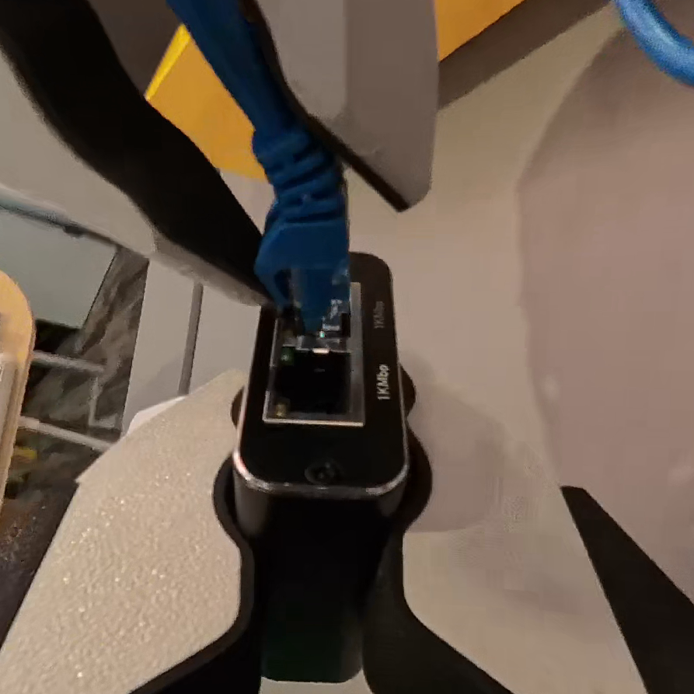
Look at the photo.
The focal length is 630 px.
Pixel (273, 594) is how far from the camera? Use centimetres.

The camera is 8.7 cm from pixel (273, 594).

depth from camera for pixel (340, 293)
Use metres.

Maybe 0.092 m.

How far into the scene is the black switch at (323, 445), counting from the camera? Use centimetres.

Maybe 7.9 cm.

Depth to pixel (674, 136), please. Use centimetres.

The camera is 19.9 cm from pixel (674, 136).

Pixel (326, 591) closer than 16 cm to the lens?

yes

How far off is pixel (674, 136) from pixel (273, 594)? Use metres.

approx 0.183 m

